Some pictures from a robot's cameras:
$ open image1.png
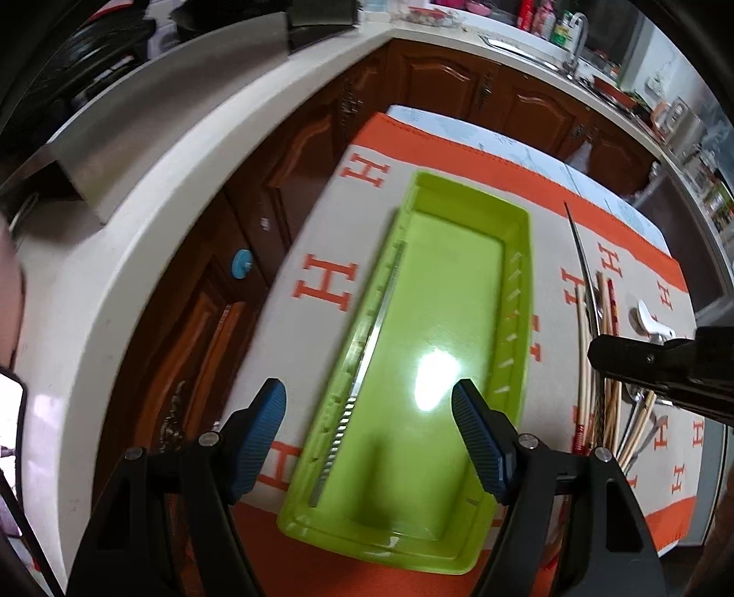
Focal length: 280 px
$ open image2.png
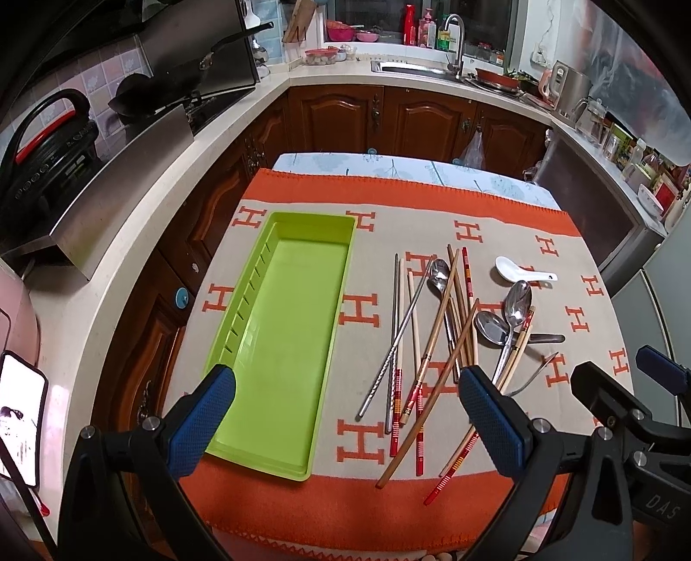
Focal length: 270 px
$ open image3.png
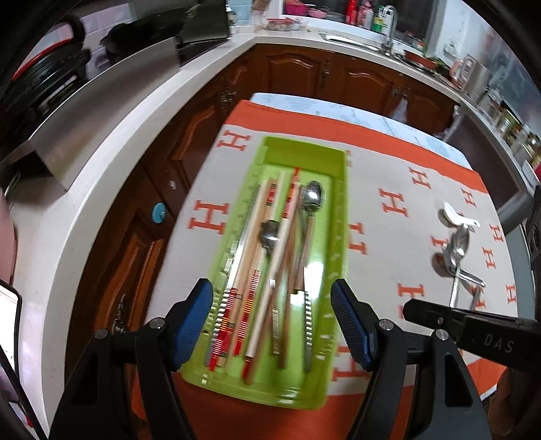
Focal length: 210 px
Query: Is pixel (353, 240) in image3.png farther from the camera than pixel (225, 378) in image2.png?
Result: yes
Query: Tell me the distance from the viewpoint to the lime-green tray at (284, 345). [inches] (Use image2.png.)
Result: 11.2
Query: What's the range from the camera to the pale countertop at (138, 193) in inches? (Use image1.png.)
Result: 5.9
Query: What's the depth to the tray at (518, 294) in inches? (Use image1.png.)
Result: 8.0
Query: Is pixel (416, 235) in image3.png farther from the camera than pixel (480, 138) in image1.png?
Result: no
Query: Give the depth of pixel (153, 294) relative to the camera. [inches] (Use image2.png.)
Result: 12.9
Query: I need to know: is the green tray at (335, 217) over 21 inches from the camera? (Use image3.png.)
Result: no
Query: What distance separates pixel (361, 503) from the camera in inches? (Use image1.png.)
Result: 6.4
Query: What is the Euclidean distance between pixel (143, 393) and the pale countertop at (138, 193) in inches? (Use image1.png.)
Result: 6.8
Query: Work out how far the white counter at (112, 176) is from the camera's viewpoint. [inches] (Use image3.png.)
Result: 7.3
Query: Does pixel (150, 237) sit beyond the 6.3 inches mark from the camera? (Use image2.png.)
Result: yes
